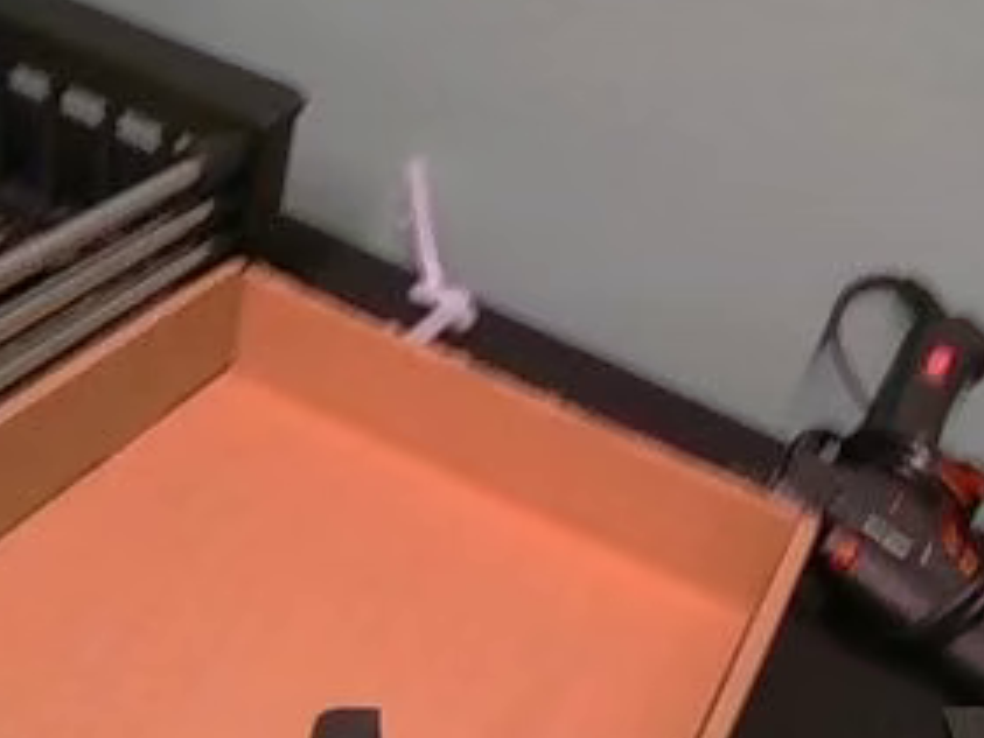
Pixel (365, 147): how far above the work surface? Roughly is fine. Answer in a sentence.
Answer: Pixel (365, 147) is 3 cm above the work surface.
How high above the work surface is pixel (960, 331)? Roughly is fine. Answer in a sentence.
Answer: Relative to the work surface, the height of pixel (960, 331) is 7 cm.
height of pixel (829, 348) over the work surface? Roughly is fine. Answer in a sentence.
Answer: Pixel (829, 348) is 4 cm above the work surface.
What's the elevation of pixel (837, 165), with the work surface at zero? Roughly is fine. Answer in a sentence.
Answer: Relative to the work surface, the height of pixel (837, 165) is 10 cm.
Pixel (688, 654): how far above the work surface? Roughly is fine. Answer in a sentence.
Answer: Measured up from the work surface, pixel (688, 654) is at 0 cm.
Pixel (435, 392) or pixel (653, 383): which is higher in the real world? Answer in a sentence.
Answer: Of pixel (435, 392) and pixel (653, 383), pixel (435, 392) is higher.
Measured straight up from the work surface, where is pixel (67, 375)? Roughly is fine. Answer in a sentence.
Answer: Pixel (67, 375) is 4 cm above the work surface.
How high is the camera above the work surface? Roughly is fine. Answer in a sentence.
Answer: The camera is 27 cm above the work surface.
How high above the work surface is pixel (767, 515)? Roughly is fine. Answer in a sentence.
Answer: Relative to the work surface, the height of pixel (767, 515) is 3 cm.
